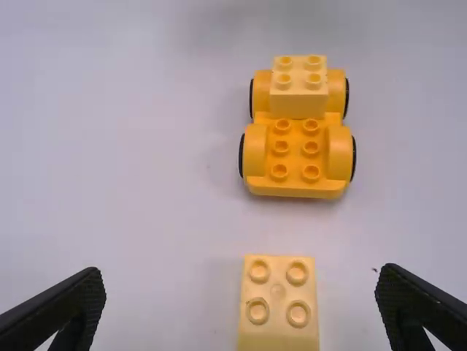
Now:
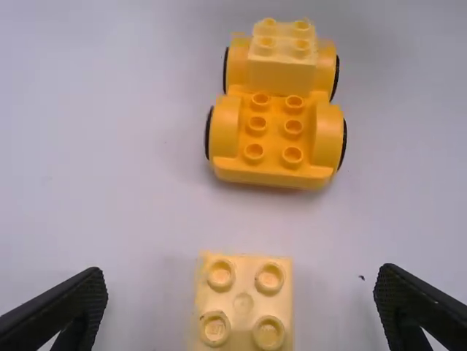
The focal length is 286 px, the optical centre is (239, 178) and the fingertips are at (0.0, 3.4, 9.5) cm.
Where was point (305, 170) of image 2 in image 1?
[322, 184]
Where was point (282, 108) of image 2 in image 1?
[301, 131]
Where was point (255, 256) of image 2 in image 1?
[285, 256]
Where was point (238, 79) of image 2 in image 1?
[263, 107]
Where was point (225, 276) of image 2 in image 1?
[262, 271]
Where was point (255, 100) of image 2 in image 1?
[277, 126]
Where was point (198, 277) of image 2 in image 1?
[242, 272]
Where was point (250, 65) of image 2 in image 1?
[272, 98]
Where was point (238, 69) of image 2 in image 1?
[262, 98]
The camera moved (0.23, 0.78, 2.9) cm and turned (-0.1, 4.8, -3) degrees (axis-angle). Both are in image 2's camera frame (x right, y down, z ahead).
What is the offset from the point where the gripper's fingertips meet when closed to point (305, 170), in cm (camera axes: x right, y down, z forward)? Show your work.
Match in image 1: (322, 184)
Lens distortion: small
With the camera's turn undone = (322, 184) rotated by (0.1, -4.8, 3) degrees = (296, 187)
Disparity in y = 187 - 170 = 17 px
Pixels from centre = 187 - 178 = 9 px
Depth = (focal length × move down - pixels from centre × move ahead) / disparity = (286 × 0.78 - 9 × 2.9) / 17 = (223.08 - 26.1) / 17 = 196.98 / 17 = 11.6 cm
Right of the camera = (x - centre x) × depth / focal length = (305 - 239) × 11.6 / 286 = 2.7 cm
Down from the camera = (y - centre y) × depth / focal length = (170 - 178) × 11.6 / 286 = -0.3 cm
Offset = (right, down, depth) - fingertips = (2.7, -0.3, 11.6) - (0.0, 3.4, 9.5) = (2.7, -3.7, 2.1) cm
Would the fingertips close on that exact spot? no
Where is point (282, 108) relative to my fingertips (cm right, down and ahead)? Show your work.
Match in image 1: (301, 131)
Lens distortion: small
With the camera's turn undone = (301, 131) rotated by (0.1, -4.8, 3) degrees = (279, 134)
Disparity in y = 134 - 108 = 26 px
Pixels from centre = 134 - 178 = -44 px
Depth = (focal length × move down - pixels from centre × move ahead) / disparity = (286 × 0.78 - (-44) × 2.9) / 26 = (223.08 - (-127.6)) / 26 = 350.68 / 26 = 13.5 cm
Right of the camera = (x - centre x) × depth / focal length = (282 - 239) × 13.5 / 286 = 2.0 cm
Down from the camera = (y - centre y) × depth / focal length = (108 - 178) × 13.5 / 286 = -3.3 cm
Offset = (right, down, depth) - fingertips = (2.0, -3.3, 13.5) - (0.0, 3.4, 9.5) = (2.0, -6.7, 4.0) cm
Would the fingertips close on that exact spot? no
